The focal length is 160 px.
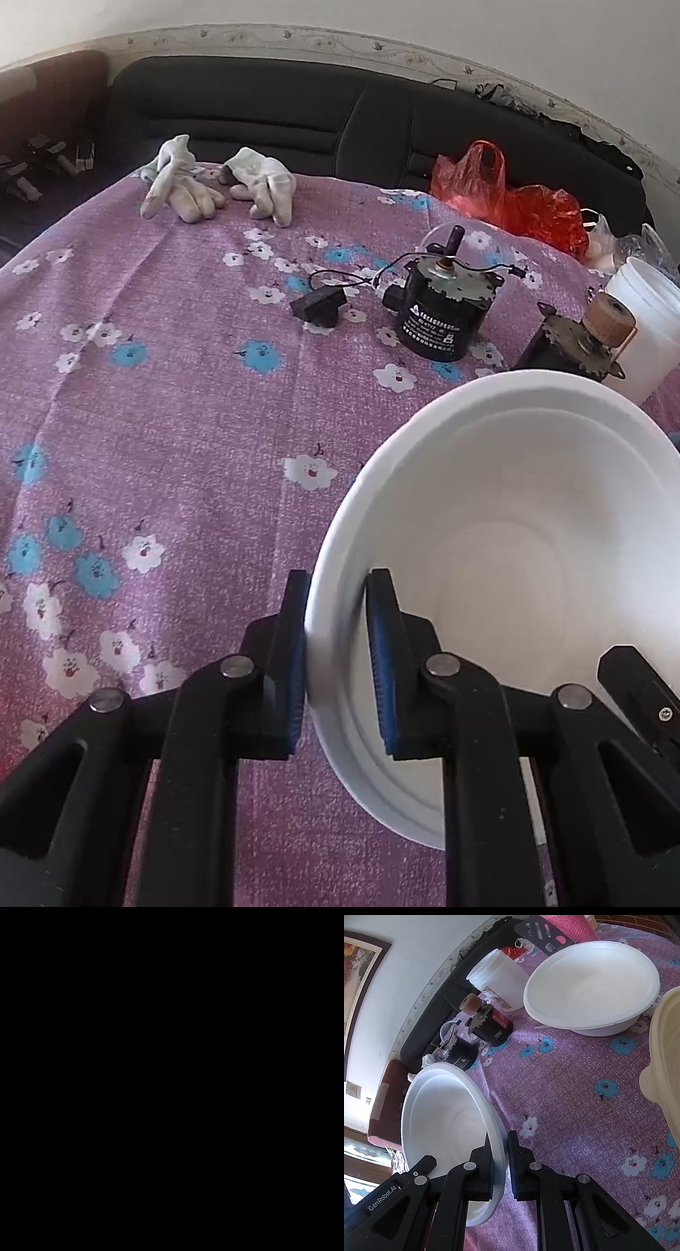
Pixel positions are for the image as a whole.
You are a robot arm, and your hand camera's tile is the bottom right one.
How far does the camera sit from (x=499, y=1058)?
0.254 meters

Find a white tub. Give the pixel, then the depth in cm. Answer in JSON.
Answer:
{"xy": [498, 979], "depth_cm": 21.7}

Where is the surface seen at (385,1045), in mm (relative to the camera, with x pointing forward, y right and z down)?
(1368, -1442, -467)

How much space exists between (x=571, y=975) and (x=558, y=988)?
3.2 cm

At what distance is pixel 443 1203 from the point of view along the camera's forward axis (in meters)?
0.046

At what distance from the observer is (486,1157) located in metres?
0.086

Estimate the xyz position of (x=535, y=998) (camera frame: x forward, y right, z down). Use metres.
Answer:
(0.158, 0.028, -0.094)

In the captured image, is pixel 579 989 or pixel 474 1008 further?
pixel 474 1008

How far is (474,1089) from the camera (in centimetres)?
10.5

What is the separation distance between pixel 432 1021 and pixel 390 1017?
575 millimetres

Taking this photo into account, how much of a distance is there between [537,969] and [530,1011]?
0.257 ft

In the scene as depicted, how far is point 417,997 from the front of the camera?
3.894ft

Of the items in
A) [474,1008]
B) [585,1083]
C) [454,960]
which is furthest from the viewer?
[454,960]

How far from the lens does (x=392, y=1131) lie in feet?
3.350

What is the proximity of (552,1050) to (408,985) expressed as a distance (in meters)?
1.623

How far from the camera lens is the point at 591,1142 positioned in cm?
11.8

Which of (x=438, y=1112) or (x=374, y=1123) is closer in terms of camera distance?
(x=438, y=1112)

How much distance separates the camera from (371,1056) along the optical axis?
1355mm
